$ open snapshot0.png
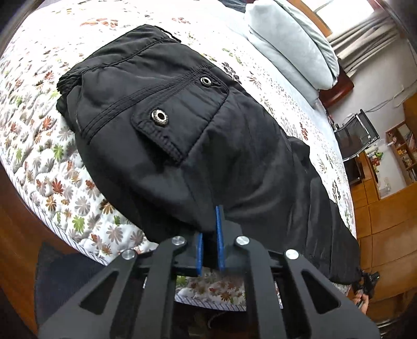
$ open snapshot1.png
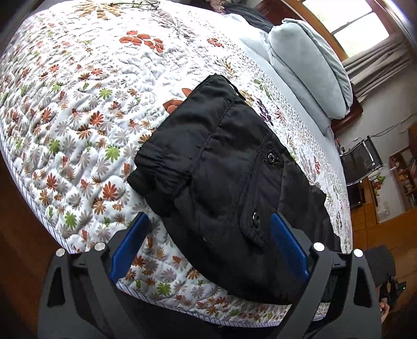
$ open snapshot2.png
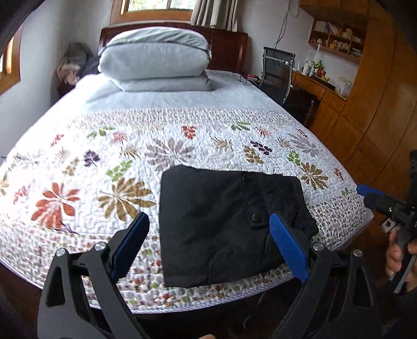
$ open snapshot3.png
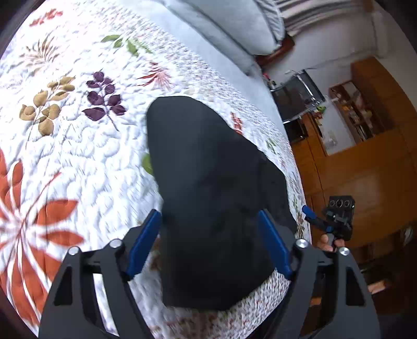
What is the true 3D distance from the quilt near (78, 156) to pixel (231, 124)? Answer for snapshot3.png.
366 mm.
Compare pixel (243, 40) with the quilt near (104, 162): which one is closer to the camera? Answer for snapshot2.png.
The quilt near (104, 162).
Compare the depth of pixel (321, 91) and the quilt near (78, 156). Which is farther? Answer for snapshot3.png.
Pixel (321, 91).
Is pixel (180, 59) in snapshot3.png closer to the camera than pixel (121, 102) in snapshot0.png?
No.
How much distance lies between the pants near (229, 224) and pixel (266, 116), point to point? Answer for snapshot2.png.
746 mm.
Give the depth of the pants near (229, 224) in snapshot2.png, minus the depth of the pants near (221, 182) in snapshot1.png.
161 mm.
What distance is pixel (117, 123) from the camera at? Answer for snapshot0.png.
80 mm.
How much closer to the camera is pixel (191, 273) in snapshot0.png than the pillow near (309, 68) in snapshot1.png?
578 mm.
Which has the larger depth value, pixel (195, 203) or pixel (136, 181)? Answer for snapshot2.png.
Pixel (136, 181).
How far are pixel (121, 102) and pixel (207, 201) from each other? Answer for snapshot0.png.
87 mm.
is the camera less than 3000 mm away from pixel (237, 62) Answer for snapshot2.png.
Yes.
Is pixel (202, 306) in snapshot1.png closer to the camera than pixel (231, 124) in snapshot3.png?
Yes.
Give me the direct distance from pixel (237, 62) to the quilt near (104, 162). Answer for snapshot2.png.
2003 mm.
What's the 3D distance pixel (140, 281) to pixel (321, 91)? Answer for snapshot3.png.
3266 mm.
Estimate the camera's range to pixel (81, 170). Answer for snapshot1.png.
99 mm.
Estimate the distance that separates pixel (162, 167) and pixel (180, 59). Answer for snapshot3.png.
330 mm.
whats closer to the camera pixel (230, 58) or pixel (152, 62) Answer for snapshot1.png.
Pixel (152, 62).
